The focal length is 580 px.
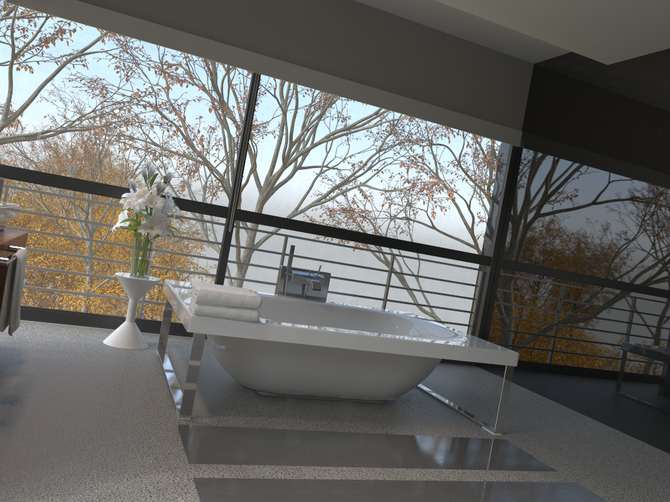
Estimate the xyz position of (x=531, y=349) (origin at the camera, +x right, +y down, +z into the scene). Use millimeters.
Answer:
(1704, 904, 5030)

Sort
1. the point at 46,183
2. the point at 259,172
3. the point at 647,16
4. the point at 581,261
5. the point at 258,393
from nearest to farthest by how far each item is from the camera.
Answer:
the point at 258,393
the point at 647,16
the point at 46,183
the point at 581,261
the point at 259,172

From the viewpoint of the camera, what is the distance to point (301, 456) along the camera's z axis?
2.58m

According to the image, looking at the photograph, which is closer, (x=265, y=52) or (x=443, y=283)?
(x=265, y=52)

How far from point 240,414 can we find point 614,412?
2.77 meters

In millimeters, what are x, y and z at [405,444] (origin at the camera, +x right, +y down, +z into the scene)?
(363, 1028, 2996)

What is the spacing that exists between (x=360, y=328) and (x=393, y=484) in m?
1.88

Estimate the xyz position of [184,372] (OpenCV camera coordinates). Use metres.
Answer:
(-0.93, 0.79, 3.60)

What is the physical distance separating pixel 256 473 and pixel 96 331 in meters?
2.45

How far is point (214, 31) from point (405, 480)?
3571mm

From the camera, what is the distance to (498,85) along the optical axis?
5.50 meters

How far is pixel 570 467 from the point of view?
10.2ft

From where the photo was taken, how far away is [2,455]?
6.85 feet

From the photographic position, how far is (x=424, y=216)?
7.27 meters

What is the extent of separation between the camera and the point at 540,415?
4.14 metres

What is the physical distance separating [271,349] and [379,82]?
2846 millimetres

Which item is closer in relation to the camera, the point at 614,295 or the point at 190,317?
the point at 190,317

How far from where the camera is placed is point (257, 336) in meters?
2.87

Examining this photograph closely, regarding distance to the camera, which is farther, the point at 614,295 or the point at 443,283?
the point at 443,283

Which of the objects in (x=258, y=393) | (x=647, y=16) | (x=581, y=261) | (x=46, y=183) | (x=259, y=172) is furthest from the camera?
(x=259, y=172)

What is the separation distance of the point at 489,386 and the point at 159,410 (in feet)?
9.64

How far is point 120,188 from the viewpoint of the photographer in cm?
438

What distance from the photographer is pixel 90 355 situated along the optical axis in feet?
11.8
